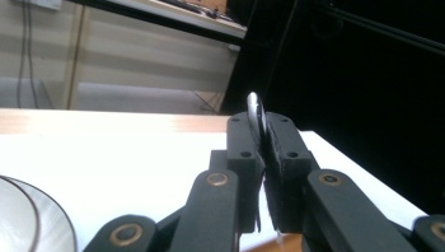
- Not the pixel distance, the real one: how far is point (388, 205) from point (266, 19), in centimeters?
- 113.1 centimeters
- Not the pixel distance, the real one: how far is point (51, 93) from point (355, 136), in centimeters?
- 147.0 centimeters
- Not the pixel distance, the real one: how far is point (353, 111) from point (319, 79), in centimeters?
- 26.1 centimeters
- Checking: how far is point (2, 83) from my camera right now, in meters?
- 1.277 meters
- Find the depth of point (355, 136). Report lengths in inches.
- 52.1 inches
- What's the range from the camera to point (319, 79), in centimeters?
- 147.7 centimeters
